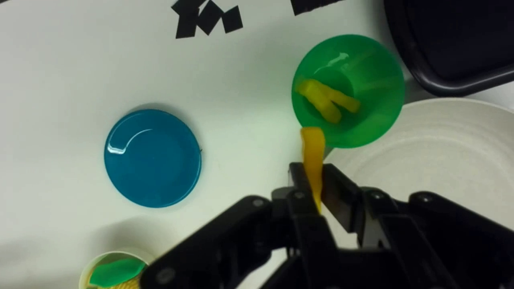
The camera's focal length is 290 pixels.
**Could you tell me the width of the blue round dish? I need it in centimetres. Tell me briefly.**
9.9 cm

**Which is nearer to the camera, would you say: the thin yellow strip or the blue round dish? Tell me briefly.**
Looks like the thin yellow strip.

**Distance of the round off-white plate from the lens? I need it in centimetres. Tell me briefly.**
Around 28.0 cm.

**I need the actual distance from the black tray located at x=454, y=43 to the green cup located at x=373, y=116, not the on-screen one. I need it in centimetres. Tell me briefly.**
11.3 cm

